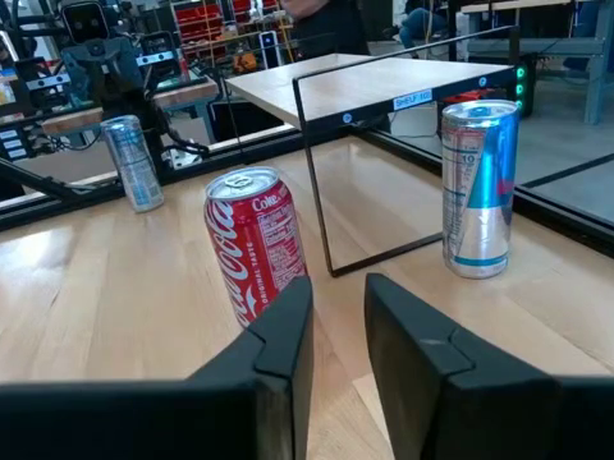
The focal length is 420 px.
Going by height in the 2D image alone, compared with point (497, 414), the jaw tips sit higher.
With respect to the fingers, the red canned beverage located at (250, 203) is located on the left.
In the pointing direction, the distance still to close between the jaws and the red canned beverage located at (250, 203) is 0.164 m.
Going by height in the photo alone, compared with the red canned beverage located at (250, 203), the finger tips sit lower.
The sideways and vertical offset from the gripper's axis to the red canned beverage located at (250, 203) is 0.042 m to the left and 0.023 m down.
